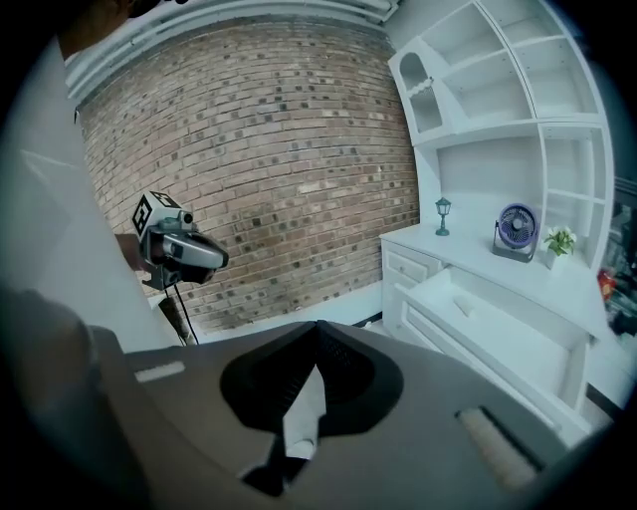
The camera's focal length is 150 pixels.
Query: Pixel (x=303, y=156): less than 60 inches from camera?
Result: Yes
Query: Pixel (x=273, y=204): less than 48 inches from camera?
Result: Yes
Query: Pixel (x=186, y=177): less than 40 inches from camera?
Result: Yes
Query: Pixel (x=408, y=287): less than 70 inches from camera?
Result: Yes
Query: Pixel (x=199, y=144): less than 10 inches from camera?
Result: No
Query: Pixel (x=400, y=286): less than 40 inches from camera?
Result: Yes
